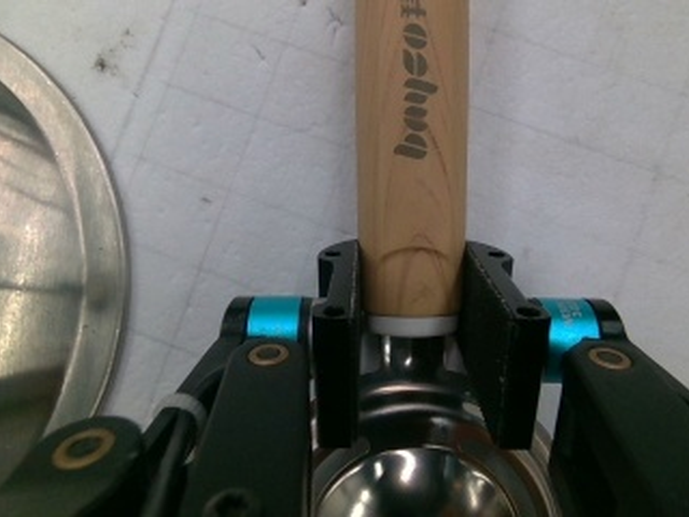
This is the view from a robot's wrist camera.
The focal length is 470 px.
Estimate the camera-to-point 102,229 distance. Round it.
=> ~0.12 meters
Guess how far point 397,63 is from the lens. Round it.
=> ~0.08 meters
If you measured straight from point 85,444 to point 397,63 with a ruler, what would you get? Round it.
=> ~0.07 meters
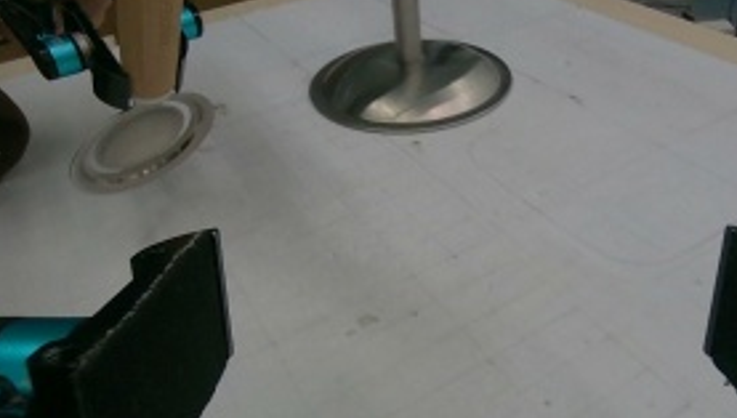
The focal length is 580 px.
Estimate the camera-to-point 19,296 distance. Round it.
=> ~0.29 meters
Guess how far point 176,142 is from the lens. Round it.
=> ~0.33 meters
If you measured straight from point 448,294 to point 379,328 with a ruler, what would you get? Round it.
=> ~0.04 meters
